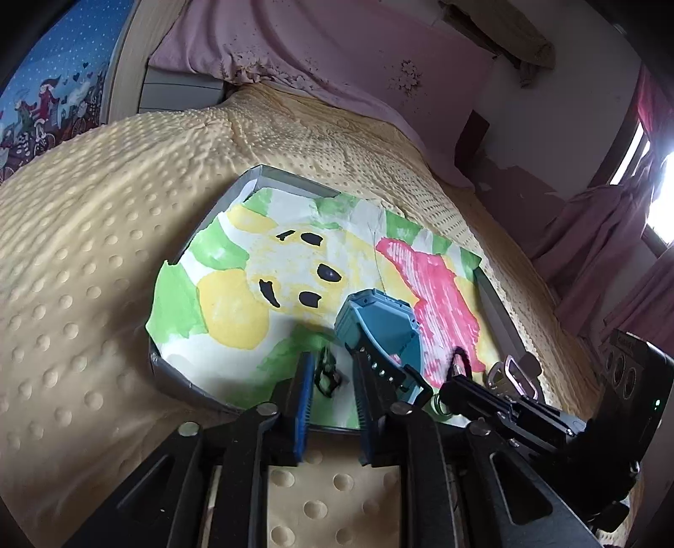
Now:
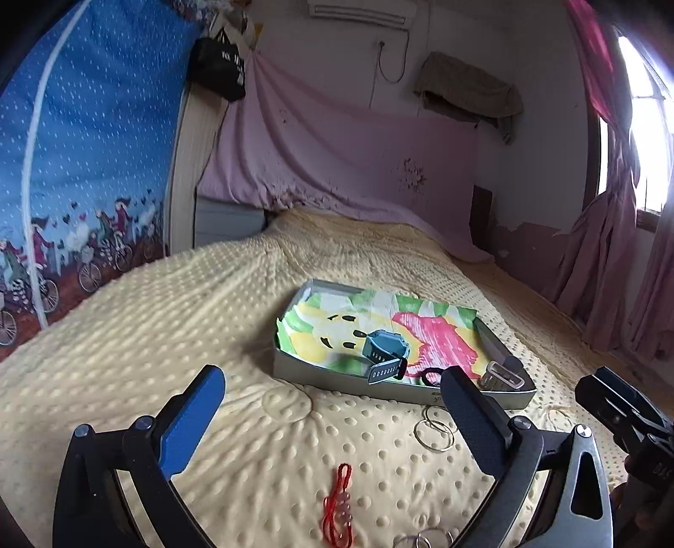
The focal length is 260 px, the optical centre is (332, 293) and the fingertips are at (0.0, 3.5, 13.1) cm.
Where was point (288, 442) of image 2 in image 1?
out of view
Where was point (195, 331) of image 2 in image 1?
[41, 283]
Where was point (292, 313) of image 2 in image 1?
[212, 230]
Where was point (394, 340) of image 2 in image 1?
[400, 317]
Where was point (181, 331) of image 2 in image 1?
[22, 288]
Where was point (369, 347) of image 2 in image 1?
[353, 328]
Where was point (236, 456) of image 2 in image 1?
out of view
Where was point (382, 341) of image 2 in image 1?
[378, 319]
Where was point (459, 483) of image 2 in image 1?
out of view
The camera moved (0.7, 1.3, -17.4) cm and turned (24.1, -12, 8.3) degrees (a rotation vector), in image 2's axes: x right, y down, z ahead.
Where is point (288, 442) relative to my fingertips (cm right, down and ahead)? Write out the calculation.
In image 1: out of view, so can't triangulate
Depth by eye ≈ 18.3 cm
Right of the camera ≈ -3.6 cm
Down from the camera ≈ 12.0 cm
Offset = (right, down, depth) - fingertips = (-3.6, 12.0, 18.3) - (0.0, 3.5, 13.1) = (-3.6, 8.5, 5.2) cm
Would closing now pinch that exact spot? no
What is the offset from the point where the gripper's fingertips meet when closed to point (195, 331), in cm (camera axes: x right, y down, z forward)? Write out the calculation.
In image 1: (41, 283)
Lens distortion: significant, but it mostly cancels in the depth
With the camera's turn undone = (41, 283) rotated by (-24.1, 12, -8.3) degrees = (130, 425)
Parallax in y = 425 - 331 = 94 px
Pixels from centre = 425 - 293 = 132 px
Depth = (focal length * move down - pixels from centre * move ahead) / parallax = (260 * 1.3 - 132 * (-17.4)) / 94 = (338 - (-2296.8)) / 94 = 2634.8 / 94 = 28.0 cm
Right of the camera ≈ -16.6 cm
Down from the camera ≈ 4.6 cm
Offset = (right, down, depth) - fingertips = (-16.6, 4.6, 28.0) - (0.0, 3.5, 13.1) = (-16.6, 1.1, 14.9) cm
Would closing now pinch that exact spot? no
